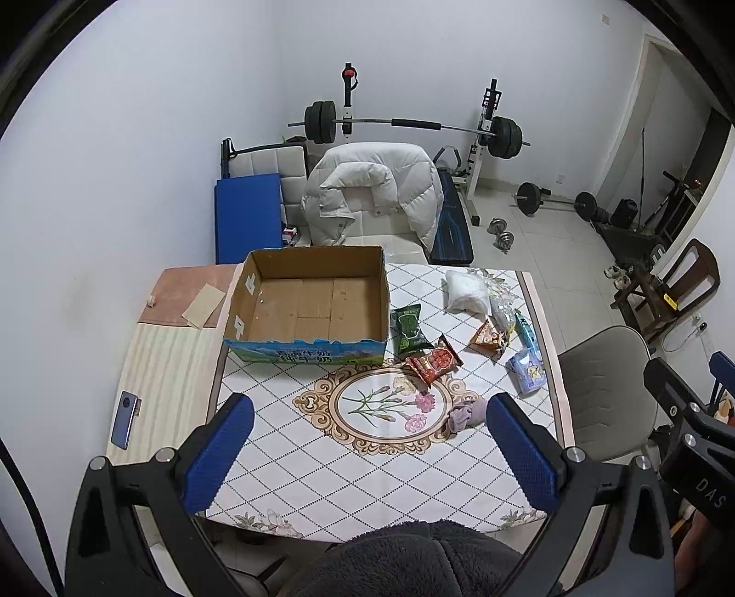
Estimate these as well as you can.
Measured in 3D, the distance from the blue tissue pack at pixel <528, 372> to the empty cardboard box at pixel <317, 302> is 527mm.
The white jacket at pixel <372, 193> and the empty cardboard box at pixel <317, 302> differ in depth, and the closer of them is the empty cardboard box.
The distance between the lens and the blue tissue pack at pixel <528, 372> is 557mm.
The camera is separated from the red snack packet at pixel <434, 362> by 564mm.
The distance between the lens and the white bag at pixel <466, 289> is 660mm.
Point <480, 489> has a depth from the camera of 445mm.
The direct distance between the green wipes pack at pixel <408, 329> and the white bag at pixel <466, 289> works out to 193mm.
